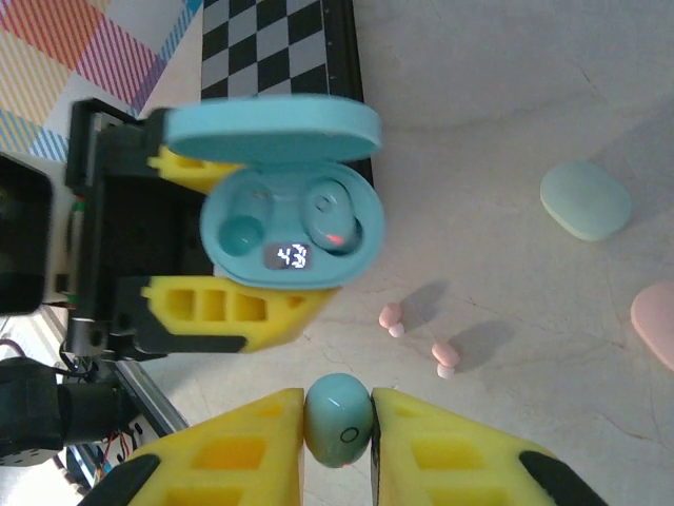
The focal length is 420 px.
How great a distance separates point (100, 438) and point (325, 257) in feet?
1.44

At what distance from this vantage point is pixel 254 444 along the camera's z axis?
70mm

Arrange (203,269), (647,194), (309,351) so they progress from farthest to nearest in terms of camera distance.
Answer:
(309,351)
(647,194)
(203,269)

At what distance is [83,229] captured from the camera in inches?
5.80

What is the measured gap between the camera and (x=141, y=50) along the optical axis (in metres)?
0.61

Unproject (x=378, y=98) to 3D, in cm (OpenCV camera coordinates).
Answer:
(4.5, -15.1, 40.1)

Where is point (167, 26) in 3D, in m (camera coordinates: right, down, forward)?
(-0.248, -0.344, 0.620)

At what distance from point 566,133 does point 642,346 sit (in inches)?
6.32

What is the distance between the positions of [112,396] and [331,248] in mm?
428

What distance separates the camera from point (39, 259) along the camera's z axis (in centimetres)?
12.4

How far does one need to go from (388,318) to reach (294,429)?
266 mm

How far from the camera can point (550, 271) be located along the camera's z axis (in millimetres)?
296

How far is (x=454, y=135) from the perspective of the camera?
1.165 ft

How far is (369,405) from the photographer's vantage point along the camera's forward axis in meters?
0.09

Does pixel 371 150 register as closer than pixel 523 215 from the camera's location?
Yes

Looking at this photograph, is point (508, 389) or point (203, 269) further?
point (508, 389)

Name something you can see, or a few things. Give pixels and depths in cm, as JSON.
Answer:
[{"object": "teal earbud", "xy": [337, 435], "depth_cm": 8.4}, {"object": "lid", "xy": [272, 123], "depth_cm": 9.8}, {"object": "charging case", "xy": [291, 237], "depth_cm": 13.2}, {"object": "mint case", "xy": [586, 200], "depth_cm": 27.3}]

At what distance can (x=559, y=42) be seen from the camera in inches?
13.02
